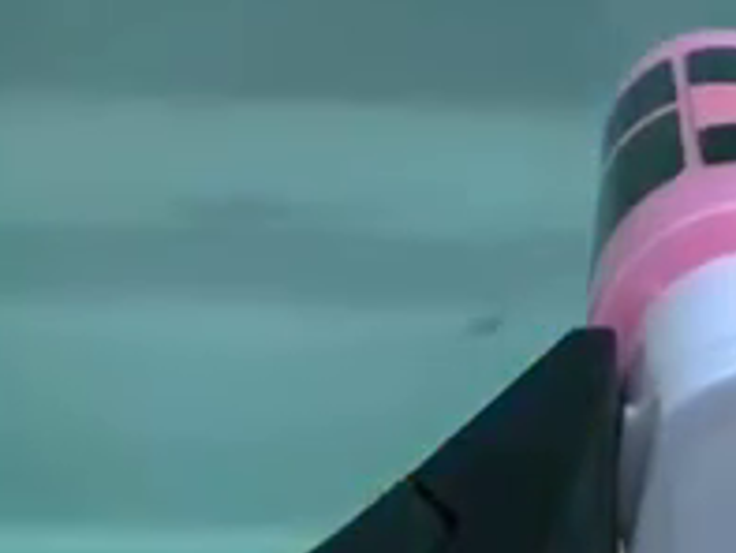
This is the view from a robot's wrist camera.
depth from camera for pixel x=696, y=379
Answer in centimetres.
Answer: 8.5 centimetres
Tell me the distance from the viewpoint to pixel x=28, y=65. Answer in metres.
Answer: 0.268 metres
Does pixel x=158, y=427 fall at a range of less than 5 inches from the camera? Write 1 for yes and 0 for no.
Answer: 0
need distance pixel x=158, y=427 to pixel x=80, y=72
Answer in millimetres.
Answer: 76 millimetres
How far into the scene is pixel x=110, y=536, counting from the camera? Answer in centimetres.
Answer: 28.5 centimetres
